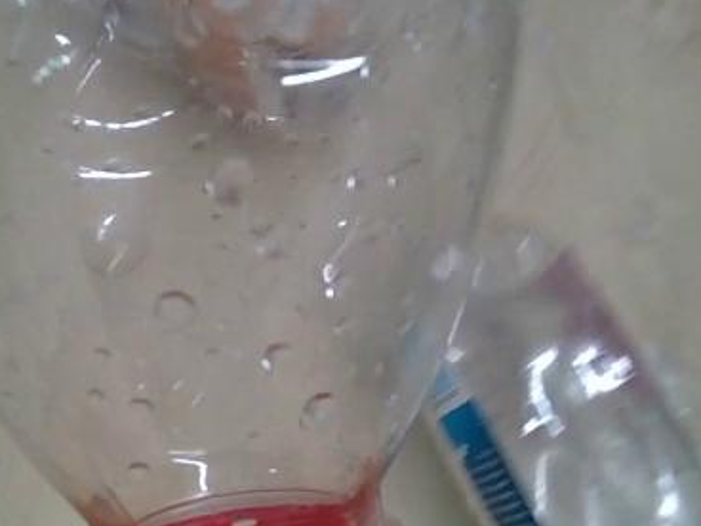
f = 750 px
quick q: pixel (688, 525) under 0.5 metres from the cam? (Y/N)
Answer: Y
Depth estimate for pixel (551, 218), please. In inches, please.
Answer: I'd estimate 11.9 inches.
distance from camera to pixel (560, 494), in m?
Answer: Its depth is about 0.212 metres.
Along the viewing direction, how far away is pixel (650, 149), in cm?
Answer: The camera is 32.3 centimetres from pixel (650, 149).
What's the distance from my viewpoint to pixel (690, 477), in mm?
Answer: The camera is 217 millimetres from pixel (690, 477).
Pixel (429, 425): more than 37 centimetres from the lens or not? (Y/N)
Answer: N
